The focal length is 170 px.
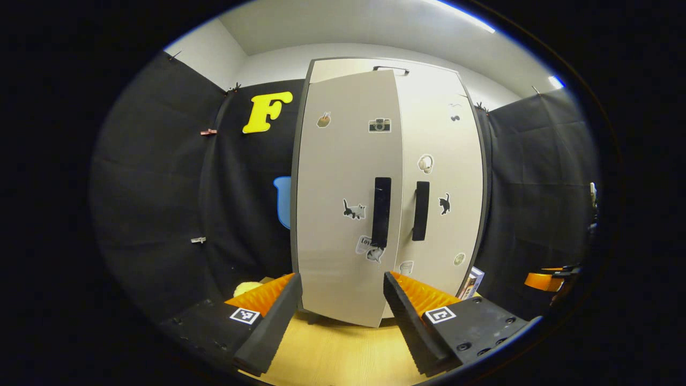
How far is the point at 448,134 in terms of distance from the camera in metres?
0.335

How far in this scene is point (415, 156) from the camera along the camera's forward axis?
13.54 inches

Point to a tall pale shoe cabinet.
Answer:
(348, 80)

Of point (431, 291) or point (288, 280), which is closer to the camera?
point (431, 291)

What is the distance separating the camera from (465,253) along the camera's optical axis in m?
0.337

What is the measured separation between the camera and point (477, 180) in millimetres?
329

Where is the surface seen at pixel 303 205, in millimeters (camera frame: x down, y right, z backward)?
(31, -93, -389)

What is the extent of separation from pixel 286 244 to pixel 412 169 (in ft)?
2.373

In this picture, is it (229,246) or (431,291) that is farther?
(229,246)

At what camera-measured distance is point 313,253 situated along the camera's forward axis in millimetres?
379

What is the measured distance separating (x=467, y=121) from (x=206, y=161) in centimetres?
120.8

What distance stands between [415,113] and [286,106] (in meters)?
0.760

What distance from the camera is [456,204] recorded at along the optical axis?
33.7cm

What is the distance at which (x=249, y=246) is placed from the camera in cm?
79.9

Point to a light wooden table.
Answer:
(332, 359)

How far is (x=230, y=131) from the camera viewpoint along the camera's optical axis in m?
0.802

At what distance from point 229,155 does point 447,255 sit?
3.571ft

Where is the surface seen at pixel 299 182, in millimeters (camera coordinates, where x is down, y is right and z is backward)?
(-30, -102, -393)

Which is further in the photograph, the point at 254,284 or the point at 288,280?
the point at 254,284
